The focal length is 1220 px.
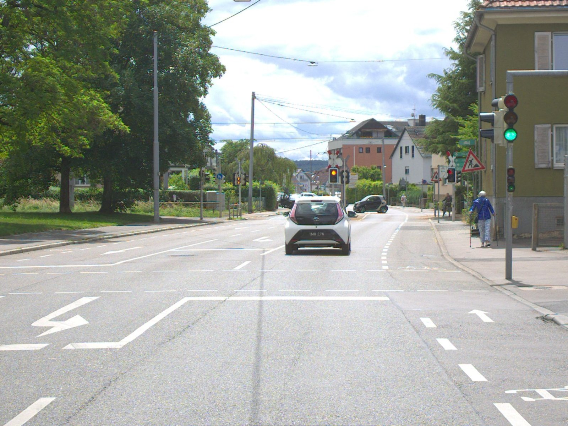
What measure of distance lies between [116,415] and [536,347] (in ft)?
17.8

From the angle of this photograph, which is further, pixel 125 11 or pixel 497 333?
pixel 125 11

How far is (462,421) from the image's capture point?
839 cm

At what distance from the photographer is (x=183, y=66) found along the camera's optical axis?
6817 centimetres

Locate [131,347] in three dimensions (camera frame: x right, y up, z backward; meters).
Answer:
(-1.59, -1.39, -12.67)

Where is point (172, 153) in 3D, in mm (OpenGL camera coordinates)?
(-6312, 3357, -68897)

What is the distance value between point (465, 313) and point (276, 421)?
27.2 ft

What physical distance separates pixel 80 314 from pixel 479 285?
7.93 metres

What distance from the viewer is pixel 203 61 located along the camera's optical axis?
6873 centimetres

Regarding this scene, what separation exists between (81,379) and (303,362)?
84.4 inches

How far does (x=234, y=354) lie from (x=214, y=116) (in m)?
59.7

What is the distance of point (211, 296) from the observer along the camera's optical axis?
61.9ft

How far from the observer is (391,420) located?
8433 mm

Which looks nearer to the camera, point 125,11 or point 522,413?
point 522,413

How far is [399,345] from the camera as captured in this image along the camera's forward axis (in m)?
12.8

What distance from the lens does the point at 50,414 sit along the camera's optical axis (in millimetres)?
8877

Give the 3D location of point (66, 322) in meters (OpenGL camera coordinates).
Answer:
(-2.76, -1.39, -15.48)

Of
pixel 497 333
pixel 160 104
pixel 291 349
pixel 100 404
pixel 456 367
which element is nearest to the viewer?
pixel 100 404

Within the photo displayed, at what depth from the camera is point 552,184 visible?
3630cm

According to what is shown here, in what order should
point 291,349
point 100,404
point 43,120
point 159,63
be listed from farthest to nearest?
point 159,63 → point 43,120 → point 291,349 → point 100,404

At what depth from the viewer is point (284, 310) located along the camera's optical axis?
16.7 m

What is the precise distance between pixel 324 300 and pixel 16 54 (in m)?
38.4
